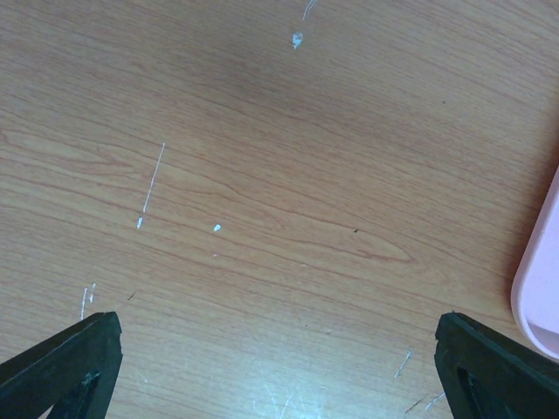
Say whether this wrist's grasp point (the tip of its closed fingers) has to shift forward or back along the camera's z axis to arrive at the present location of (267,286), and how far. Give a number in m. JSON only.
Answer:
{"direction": "forward", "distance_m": 0.089}

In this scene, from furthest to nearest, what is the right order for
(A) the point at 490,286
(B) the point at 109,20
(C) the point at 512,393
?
1. (A) the point at 490,286
2. (B) the point at 109,20
3. (C) the point at 512,393

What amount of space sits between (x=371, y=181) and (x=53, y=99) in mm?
170

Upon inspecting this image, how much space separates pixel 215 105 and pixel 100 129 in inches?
2.37

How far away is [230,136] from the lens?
0.586ft

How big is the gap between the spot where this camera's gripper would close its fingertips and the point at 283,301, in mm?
91

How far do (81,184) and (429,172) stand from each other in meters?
0.18

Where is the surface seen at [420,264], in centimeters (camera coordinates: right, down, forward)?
(8.0, 3.0, 18.9)

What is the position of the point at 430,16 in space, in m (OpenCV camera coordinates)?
(0.083, -0.106, 0.183)

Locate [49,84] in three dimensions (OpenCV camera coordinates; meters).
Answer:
(-0.115, -0.064, 0.171)

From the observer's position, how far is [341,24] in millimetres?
180

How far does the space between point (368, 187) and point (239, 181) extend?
6.9 centimetres

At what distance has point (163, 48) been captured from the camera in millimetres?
174

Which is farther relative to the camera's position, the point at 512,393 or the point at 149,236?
the point at 149,236

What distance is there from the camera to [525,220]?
0.19 metres

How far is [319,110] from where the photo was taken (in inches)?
7.14

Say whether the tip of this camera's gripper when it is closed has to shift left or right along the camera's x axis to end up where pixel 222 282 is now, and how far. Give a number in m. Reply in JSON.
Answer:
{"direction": "left", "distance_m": 0.029}

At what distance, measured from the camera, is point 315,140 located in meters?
0.18

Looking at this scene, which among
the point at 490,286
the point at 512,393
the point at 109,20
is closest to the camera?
the point at 512,393

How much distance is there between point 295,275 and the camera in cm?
18.5

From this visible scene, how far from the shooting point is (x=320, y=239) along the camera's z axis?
7.27 inches

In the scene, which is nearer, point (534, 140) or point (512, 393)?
point (512, 393)

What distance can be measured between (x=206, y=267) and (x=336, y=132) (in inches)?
3.93

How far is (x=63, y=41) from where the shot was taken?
17.1 centimetres

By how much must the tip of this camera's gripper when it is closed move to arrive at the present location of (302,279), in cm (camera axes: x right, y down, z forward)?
(1.4, 0.3, 9.0)

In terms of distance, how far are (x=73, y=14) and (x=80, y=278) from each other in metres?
0.13
